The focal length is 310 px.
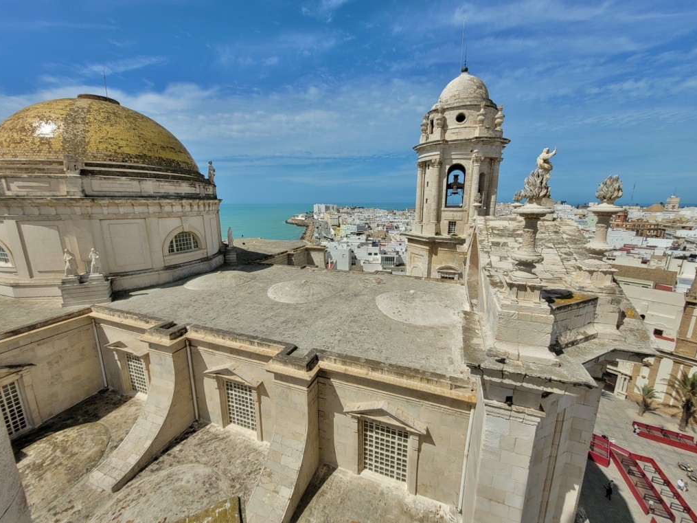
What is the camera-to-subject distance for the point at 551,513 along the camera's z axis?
8092 mm

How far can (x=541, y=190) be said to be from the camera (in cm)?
682

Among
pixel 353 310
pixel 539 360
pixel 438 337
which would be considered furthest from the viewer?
pixel 353 310

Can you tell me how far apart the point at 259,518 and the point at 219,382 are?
4.88 m

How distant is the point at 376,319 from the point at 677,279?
1570 inches

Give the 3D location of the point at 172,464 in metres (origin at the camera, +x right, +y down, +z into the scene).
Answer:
(-6.40, 7.36, 11.20)

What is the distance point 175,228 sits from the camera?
1980 cm

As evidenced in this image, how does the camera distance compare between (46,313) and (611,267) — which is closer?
(611,267)

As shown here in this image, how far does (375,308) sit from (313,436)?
19.3 feet

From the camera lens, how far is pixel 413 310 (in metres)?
13.2

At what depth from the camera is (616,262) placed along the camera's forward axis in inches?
1574

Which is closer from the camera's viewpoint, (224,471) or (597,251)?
(597,251)

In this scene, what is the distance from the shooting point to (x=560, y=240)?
1099cm

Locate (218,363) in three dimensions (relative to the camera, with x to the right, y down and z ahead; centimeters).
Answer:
(-506, 398, 1205)

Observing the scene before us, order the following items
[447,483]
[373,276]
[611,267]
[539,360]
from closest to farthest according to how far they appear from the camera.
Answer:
[539,360] < [611,267] < [447,483] < [373,276]

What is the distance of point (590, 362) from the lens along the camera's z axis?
6680 millimetres

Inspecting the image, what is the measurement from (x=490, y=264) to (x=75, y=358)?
18437 mm

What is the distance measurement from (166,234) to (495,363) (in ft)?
65.0

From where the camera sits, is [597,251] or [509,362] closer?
[509,362]

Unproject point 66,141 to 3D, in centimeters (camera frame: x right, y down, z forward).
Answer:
(-1503, -636, 1644)

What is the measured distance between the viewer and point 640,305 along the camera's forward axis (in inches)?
1115

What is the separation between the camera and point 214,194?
922 inches

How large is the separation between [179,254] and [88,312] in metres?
6.20
